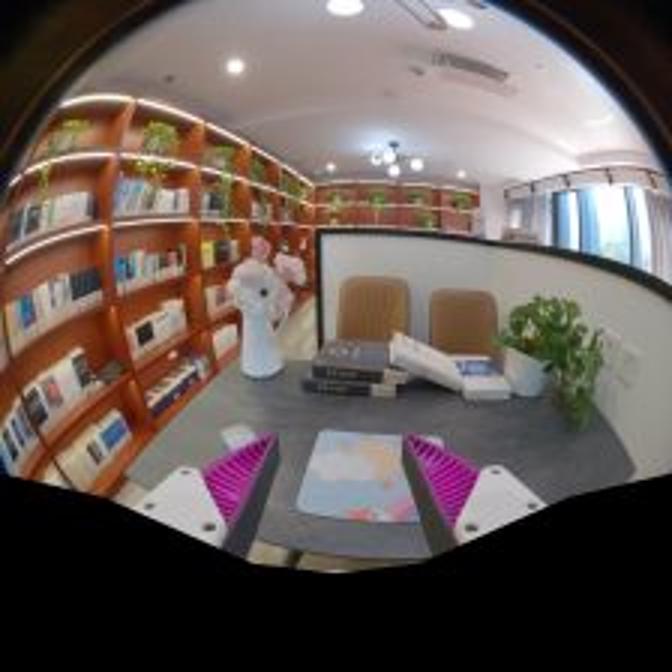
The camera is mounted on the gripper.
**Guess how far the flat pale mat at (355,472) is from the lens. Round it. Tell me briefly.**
0.4 m or so.

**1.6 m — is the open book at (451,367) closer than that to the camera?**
Yes

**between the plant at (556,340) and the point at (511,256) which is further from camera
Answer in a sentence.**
The more distant is the point at (511,256).

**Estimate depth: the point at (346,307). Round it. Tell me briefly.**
Roughly 1.5 m from the viewpoint.

